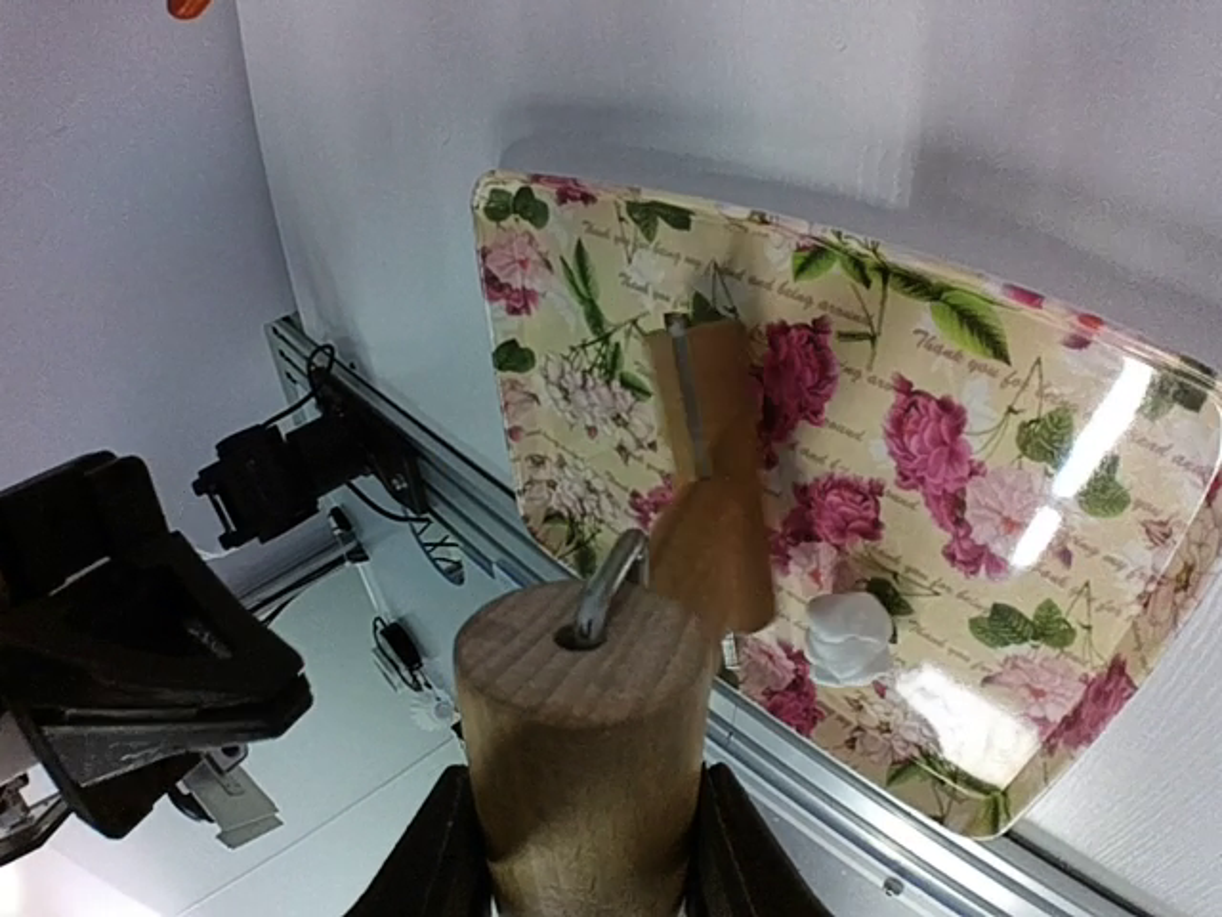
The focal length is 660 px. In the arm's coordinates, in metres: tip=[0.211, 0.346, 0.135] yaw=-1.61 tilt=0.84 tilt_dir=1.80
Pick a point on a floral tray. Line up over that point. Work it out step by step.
Floral tray: pixel (986, 459)
Spot straight below the gripper: (960, 437)
Error right in the picture ≈ 0.009 m
Error up in the picture ≈ -0.004 m
Picture right, in the arm's axes = (cos(yaw), sin(yaw)) = (cos(-1.61), sin(-1.61)) = (-0.039, -0.999)
Picture up, in the arm's axes = (-sin(yaw), cos(yaw)) = (0.999, -0.039)
Move = error right × picture right + error up × picture up = 0.009 × (-0.039, -0.999) + (-0.004) × (0.999, -0.039) = (-0.004, -0.009) m
New position = tip + move = (0.211, 0.346) + (-0.004, -0.009) = (0.207, 0.337) m
Distance to move = √((-0.004)² + (-0.009)²) = 0.010 m
Lined up to begin with (within 0.02 m)? 0.010 < 0.02, so yes
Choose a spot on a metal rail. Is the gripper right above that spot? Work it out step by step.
Metal rail: pixel (951, 874)
Spot straight below the gripper: (960, 437)
Error right in the picture ≈ 0.093 m
Error up in the picture ≈ -0.197 m
Picture right, in the arm's axes = (cos(yaw), sin(yaw)) = (cos(-1.61), sin(-1.61)) = (-0.039, -0.999)
Picture up, in the arm's axes = (-sin(yaw), cos(yaw)) = (0.999, -0.039)
Move = error right × picture right + error up × picture up = 0.093 × (-0.039, -0.999) + (-0.197) × (0.999, -0.039) = (-0.200, -0.085) m
New position = tip + move = (0.211, 0.346) + (-0.200, -0.085) = (0.011, 0.261) m
Distance to move = √((-0.200)² + (-0.085)²) = 0.217 m
Lined up (within 0.02 m)? 0.217 ≥ 0.02, so no
